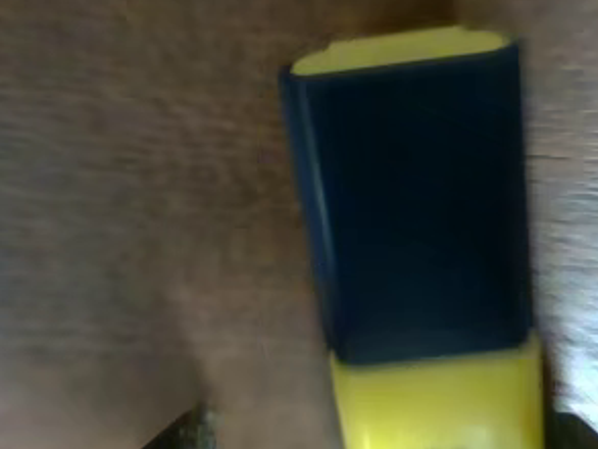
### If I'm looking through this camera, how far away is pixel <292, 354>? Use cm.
about 9.6 centimeters

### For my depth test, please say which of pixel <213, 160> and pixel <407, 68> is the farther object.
pixel <213, 160>

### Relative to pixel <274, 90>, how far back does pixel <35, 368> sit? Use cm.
about 2.0 centimeters

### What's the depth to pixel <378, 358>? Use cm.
about 7.4 centimeters

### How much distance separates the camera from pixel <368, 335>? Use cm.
about 7.4 centimeters

